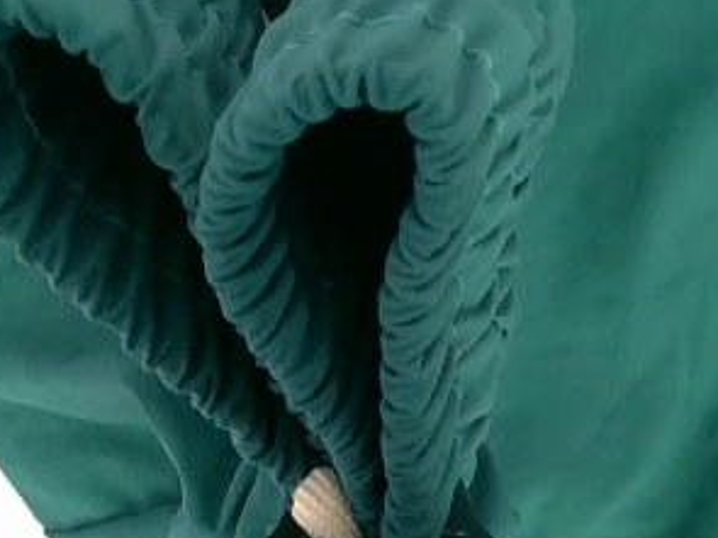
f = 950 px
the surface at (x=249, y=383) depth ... 4.7 in
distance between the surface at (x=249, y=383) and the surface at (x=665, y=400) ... 7.8 in
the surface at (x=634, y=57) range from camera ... 9.8 in
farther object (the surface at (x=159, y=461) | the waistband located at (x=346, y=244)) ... the surface at (x=159, y=461)
